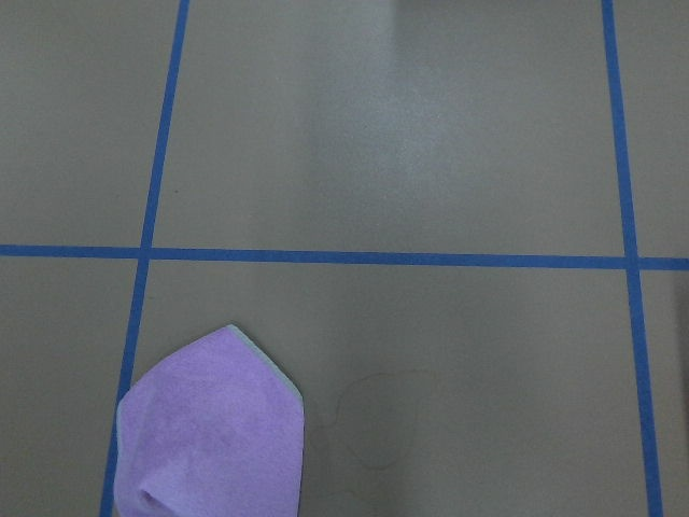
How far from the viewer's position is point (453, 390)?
1.248 ft

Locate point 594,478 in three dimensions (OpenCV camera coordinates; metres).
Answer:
(0.179, 0.160, 0.358)

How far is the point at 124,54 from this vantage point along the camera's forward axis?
1.568 feet

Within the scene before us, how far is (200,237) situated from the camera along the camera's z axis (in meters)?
0.427

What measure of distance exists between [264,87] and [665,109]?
350 mm

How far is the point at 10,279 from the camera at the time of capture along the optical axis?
0.432 metres

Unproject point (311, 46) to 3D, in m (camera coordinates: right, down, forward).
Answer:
(-0.032, -0.196, 0.463)

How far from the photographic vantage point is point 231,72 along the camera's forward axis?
46.3 centimetres

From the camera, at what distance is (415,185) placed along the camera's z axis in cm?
42.3

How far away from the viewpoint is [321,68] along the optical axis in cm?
45.7

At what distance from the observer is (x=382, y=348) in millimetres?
392

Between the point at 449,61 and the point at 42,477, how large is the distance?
19.10 inches

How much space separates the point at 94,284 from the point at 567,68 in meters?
0.452

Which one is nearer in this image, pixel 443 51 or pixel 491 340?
pixel 491 340

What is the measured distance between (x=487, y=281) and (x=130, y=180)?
0.321 meters

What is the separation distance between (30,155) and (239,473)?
349 millimetres

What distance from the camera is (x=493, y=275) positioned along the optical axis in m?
0.399

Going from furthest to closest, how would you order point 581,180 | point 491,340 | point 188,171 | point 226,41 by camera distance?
point 226,41 > point 188,171 > point 581,180 > point 491,340

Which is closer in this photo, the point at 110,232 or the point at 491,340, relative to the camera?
the point at 491,340

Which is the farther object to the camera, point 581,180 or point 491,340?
point 581,180

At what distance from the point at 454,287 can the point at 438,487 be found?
0.150m

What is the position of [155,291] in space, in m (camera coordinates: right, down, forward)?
(-0.160, 0.029, 0.419)

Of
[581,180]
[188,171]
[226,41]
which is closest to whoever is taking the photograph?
[581,180]
